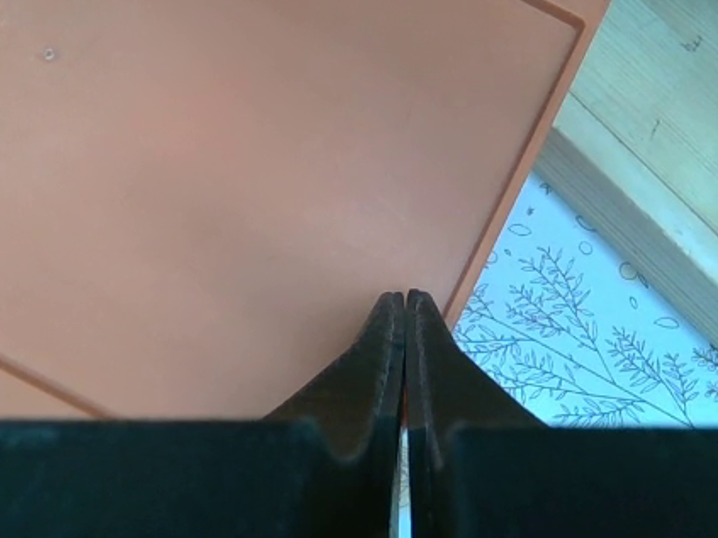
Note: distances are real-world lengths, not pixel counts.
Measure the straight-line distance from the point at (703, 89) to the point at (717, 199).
5cm or so.
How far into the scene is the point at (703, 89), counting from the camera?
The depth is 30cm.
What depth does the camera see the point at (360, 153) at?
I'd say 16cm.
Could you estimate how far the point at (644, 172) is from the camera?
25cm, roughly.
